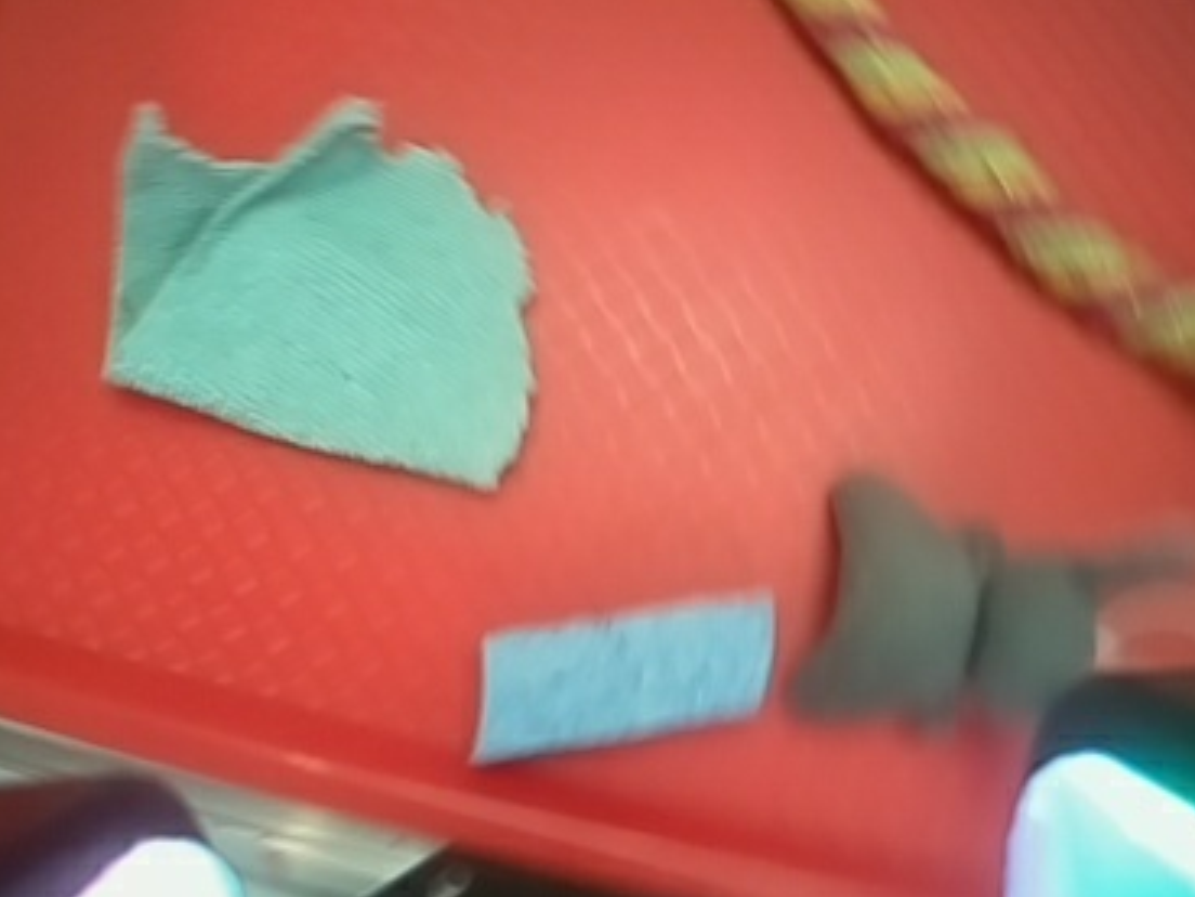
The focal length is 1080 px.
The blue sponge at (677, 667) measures 2.7 cm across.
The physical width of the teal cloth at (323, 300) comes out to 9.8 cm.
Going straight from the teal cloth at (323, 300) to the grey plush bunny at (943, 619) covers 15.8 cm.
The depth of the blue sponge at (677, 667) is 23.7 cm.
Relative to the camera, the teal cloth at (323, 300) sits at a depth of 25.0 cm.
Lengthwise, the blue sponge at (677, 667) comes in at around 6.5 cm.
